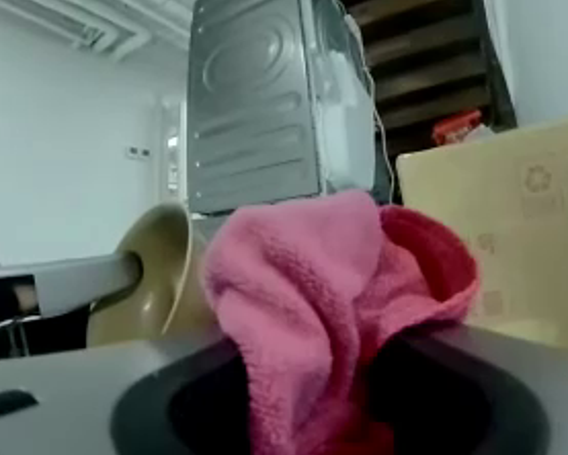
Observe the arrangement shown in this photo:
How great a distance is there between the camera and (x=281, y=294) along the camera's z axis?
0.307ft

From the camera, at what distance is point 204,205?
3.087 feet

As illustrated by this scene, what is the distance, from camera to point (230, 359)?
8.4 cm

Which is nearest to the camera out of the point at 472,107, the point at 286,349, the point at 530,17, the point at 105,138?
the point at 286,349

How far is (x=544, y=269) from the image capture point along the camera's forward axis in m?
0.295

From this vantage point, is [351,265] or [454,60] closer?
[351,265]

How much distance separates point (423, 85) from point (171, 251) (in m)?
1.970

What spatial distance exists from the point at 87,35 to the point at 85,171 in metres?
0.994

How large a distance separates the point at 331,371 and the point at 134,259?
17.3 cm

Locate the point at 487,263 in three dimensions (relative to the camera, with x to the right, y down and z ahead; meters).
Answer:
(0.241, 0.053, 0.332)

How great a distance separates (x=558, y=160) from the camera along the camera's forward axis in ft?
0.880

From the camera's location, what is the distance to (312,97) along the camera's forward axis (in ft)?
2.412

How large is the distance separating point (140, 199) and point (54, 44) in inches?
52.43

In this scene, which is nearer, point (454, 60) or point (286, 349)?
point (286, 349)

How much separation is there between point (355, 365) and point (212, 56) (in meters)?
1.041

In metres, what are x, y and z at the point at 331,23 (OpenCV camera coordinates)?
(0.143, -0.666, 0.862)

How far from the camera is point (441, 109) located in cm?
182.3

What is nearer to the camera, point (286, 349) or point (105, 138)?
point (286, 349)

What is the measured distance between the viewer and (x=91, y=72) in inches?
79.01

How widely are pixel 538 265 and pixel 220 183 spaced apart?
78.9 cm

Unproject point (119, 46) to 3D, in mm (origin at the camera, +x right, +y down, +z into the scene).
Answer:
(-1310, -1308, 1997)

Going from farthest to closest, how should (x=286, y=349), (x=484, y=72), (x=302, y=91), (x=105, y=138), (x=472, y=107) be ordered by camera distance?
1. (x=105, y=138)
2. (x=472, y=107)
3. (x=484, y=72)
4. (x=302, y=91)
5. (x=286, y=349)

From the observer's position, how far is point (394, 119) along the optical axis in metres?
1.988
